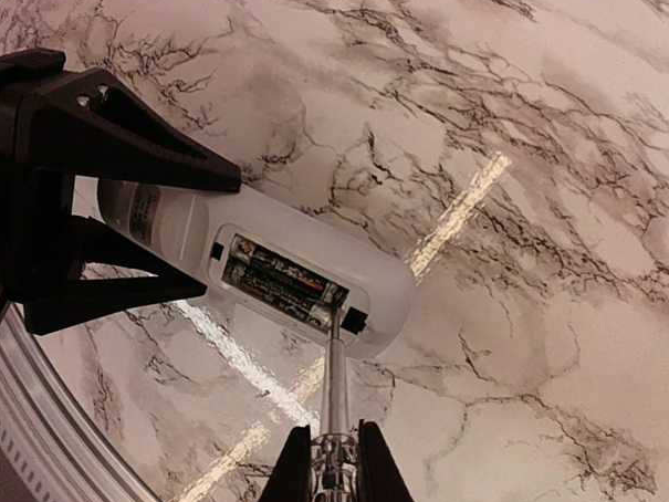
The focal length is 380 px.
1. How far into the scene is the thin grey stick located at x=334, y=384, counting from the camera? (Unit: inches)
4.1 inches
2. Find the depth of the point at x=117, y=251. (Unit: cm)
15.3 centimeters
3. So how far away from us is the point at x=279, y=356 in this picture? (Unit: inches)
7.4 inches
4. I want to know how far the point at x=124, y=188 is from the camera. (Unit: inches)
5.3 inches
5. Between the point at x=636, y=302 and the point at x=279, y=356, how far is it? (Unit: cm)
19.8 centimeters
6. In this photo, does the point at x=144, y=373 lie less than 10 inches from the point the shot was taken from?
Yep
